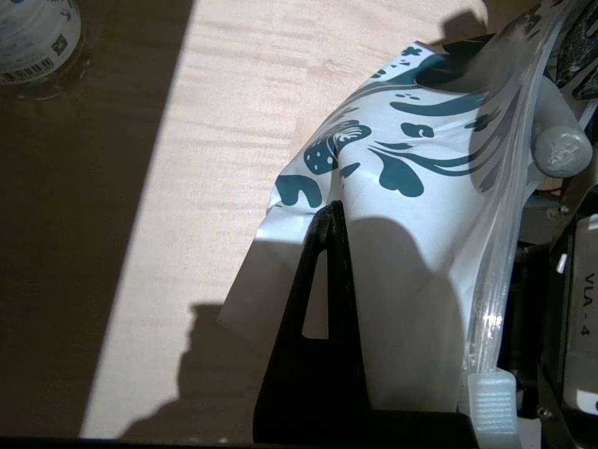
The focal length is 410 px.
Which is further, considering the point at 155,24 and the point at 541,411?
the point at 541,411

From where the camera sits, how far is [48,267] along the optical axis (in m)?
0.229

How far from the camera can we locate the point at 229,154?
0.254 meters

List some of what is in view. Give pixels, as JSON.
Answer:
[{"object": "bag", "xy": [408, 237]}]

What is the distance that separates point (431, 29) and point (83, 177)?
25.2 centimetres

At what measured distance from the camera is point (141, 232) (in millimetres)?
238

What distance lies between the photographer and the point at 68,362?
21.9 cm

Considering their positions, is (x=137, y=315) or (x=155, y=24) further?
(x=155, y=24)

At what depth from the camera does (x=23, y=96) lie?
24.2cm

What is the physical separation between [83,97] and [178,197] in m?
0.086

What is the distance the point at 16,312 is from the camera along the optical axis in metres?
0.222

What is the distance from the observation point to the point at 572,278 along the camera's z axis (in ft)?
1.384

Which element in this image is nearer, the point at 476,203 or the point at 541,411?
the point at 476,203

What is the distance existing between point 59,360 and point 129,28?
206 millimetres

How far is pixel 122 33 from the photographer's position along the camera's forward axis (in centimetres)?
26.4

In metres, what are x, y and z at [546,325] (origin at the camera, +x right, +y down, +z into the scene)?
(0.283, 0.115, 0.449)

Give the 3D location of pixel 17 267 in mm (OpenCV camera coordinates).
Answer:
(-156, 24, 228)

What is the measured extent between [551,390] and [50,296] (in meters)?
0.472
